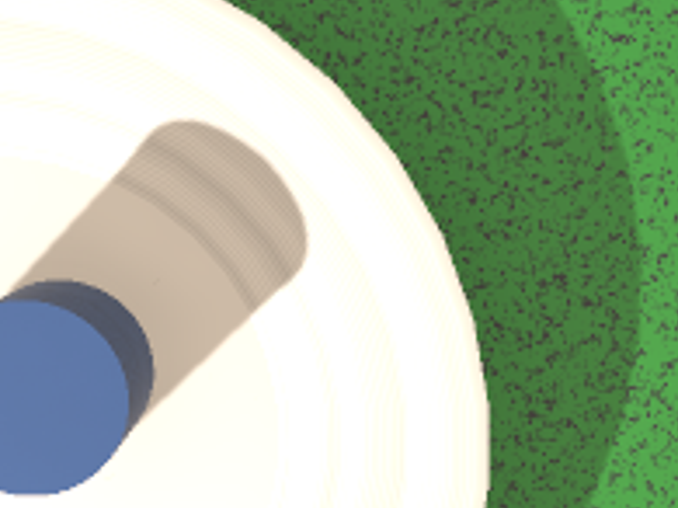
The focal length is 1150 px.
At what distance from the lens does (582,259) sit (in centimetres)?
29.2

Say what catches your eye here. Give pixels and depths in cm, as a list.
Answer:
- cylinder [39, 387]: 26.7 cm

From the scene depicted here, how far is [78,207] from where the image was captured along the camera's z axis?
29.1 centimetres

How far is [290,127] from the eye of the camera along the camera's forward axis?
0.27 m

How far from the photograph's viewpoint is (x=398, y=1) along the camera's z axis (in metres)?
0.29
